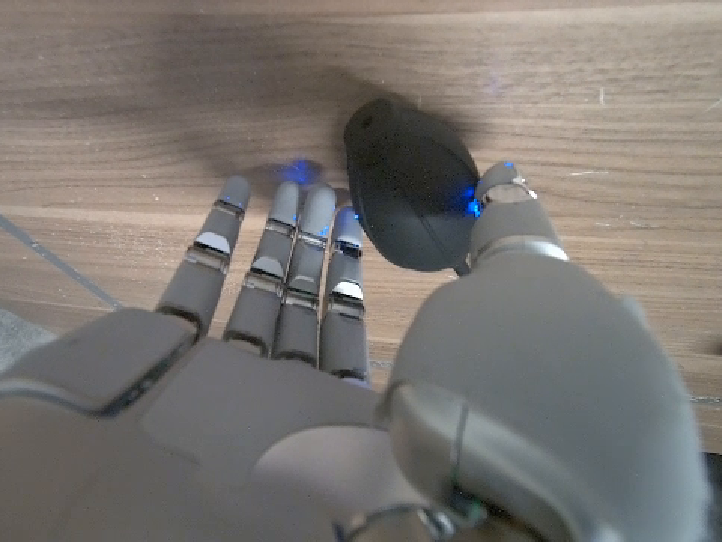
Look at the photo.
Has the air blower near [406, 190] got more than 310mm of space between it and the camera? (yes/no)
No.
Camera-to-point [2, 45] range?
132mm.
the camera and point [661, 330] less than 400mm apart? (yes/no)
Yes.
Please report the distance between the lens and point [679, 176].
164mm.
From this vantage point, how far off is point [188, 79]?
139mm.
